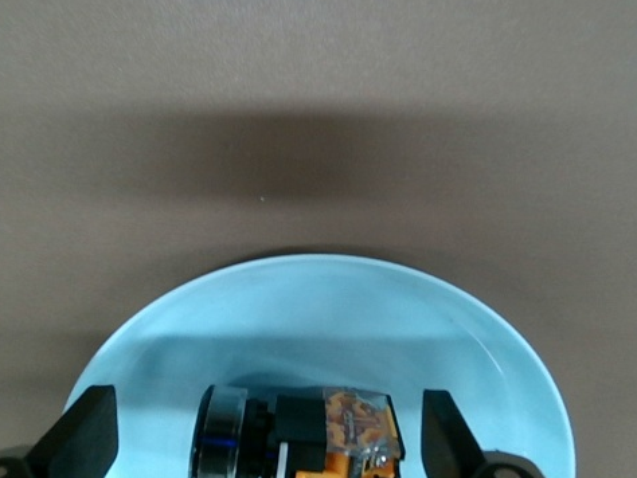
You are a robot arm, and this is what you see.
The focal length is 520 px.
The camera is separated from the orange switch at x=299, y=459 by 0.164m.
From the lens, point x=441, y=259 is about 0.185m away.
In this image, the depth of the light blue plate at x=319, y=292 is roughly 0.180m.
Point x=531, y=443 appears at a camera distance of 0.197m.
